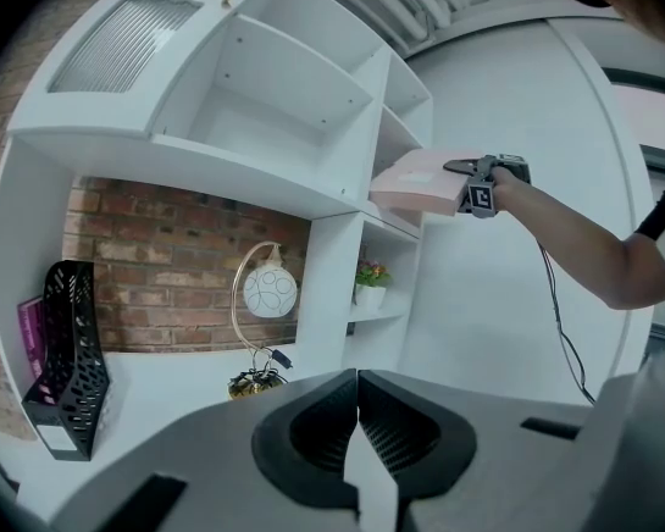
Depth reading at the spot at (209, 315) in cm?
Around 50.5 centimetres
Depth check: which is nearer the camera, the spot at (411, 176) or the spot at (294, 184)?
The spot at (294, 184)
Which would the camera see as farther away: the folder located at (415, 187) or the spot at (230, 342)?
The spot at (230, 342)
